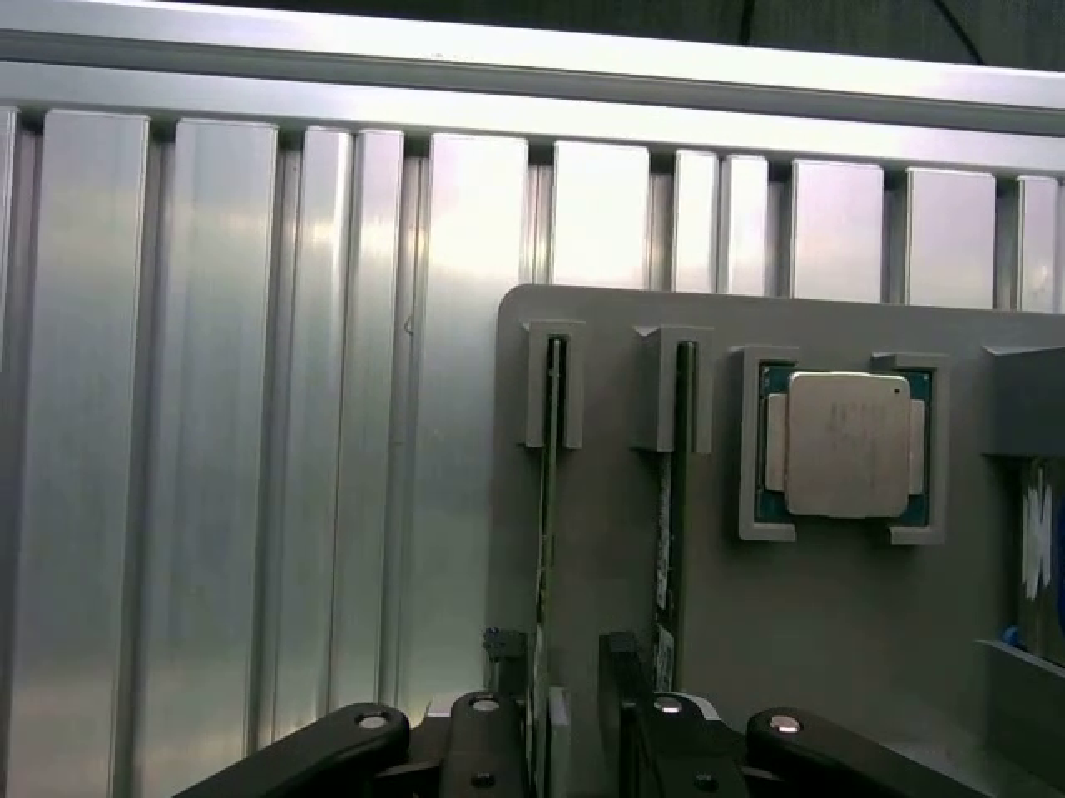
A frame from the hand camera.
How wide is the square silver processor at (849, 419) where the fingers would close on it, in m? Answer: 0.04 m
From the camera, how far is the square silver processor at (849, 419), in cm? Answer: 19 cm
